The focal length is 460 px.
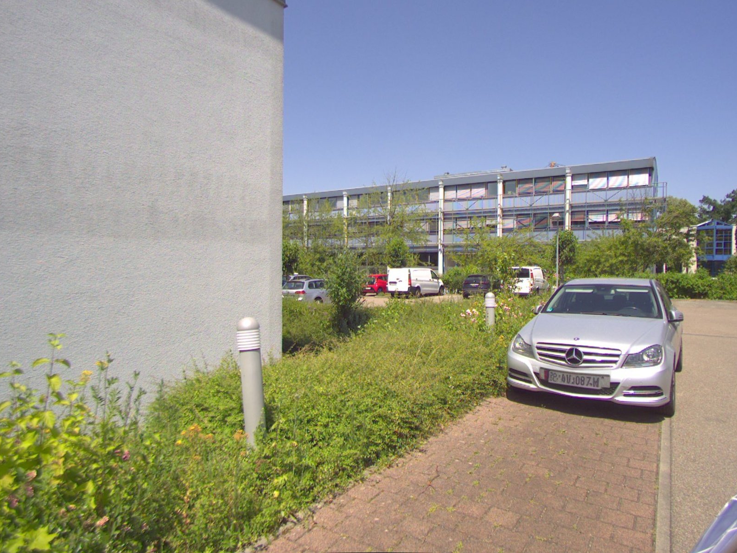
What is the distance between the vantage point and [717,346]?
927 cm

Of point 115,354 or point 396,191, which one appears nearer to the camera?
point 115,354

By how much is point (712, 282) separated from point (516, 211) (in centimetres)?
1875

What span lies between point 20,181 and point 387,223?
39.5 meters

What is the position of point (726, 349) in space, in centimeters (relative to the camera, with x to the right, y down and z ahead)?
(709, 139, 890)

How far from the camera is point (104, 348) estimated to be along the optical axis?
20.6 feet

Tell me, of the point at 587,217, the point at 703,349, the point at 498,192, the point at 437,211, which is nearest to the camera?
the point at 703,349

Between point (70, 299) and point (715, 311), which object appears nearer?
point (70, 299)

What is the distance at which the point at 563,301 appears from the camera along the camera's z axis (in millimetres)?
7179

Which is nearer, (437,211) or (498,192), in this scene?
(498,192)

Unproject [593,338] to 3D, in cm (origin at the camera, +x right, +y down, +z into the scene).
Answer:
(240, 63, 481)

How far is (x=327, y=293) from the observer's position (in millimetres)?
15264

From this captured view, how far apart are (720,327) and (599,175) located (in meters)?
28.4

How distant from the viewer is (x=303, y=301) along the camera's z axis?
18.3 metres

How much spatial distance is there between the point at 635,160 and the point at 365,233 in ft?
74.6

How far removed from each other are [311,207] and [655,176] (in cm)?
3076

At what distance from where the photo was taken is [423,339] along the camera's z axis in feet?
21.8

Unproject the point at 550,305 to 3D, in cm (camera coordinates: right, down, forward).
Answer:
(259, 39, 643)

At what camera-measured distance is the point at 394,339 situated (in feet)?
22.7

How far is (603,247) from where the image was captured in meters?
28.1

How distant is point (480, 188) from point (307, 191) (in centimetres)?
2161

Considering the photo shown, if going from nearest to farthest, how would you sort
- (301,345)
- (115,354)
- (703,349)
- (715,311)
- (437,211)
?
(115,354) < (703,349) < (301,345) < (715,311) < (437,211)

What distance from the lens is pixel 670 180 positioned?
1344 inches
